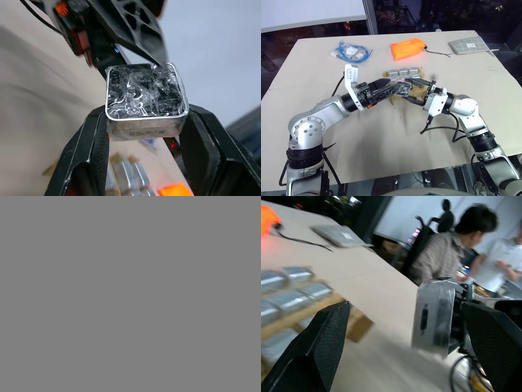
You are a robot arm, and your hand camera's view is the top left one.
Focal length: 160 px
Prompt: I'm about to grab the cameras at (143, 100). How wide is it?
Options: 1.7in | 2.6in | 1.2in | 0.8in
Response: 1.7in

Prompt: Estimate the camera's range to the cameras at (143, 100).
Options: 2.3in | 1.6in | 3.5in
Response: 3.5in

